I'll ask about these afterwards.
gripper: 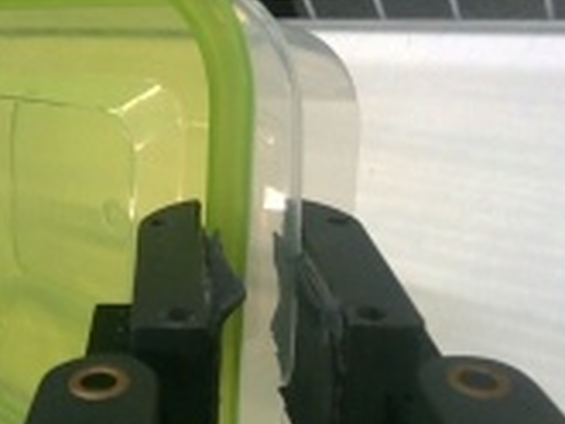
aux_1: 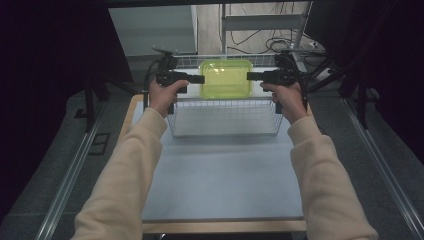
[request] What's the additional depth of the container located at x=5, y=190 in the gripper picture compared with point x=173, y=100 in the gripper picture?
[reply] roughly 33mm
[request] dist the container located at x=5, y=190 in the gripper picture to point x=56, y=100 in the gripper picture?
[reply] roughly 31mm
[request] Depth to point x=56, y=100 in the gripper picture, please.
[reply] roughly 172mm
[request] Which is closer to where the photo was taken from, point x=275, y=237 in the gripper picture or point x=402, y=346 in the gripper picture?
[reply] point x=402, y=346 in the gripper picture
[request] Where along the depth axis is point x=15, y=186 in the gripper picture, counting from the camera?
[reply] roughly 184mm
